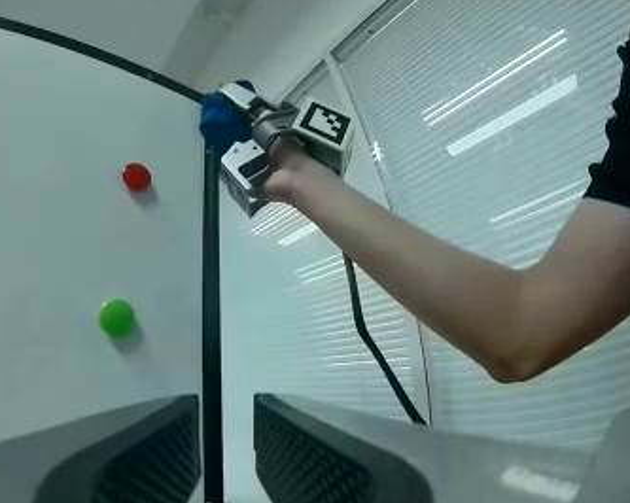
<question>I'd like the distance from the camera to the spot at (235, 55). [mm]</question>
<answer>About 1581 millimetres.</answer>
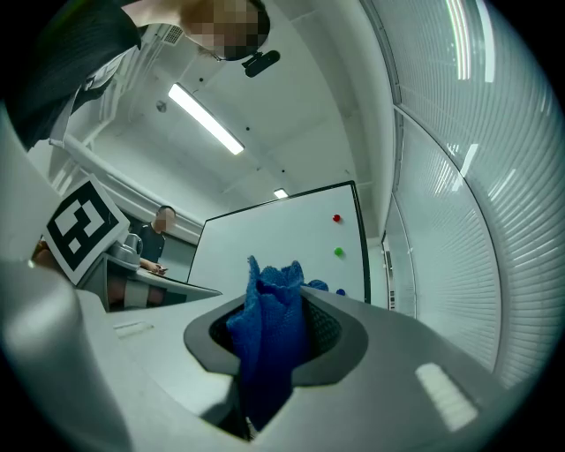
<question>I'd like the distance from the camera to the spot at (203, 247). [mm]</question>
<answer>About 995 millimetres.</answer>
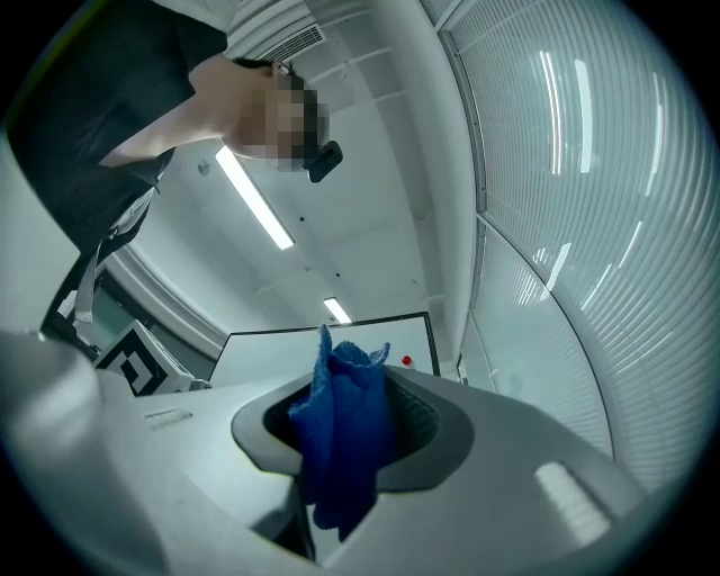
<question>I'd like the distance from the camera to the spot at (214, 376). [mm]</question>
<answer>About 782 millimetres.</answer>
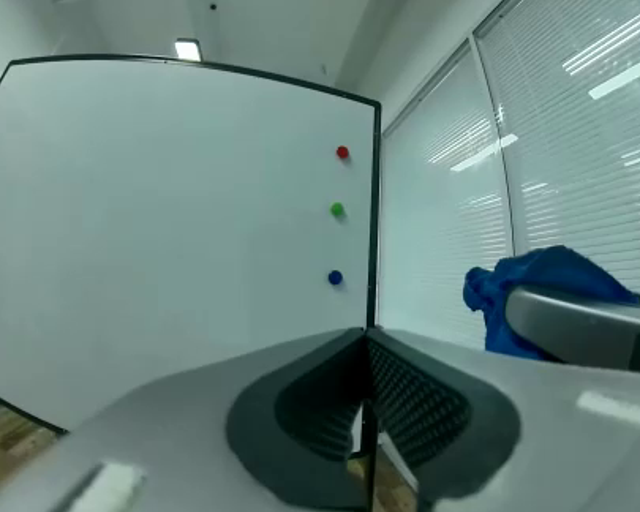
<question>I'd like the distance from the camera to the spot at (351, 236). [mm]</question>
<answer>About 508 millimetres.</answer>
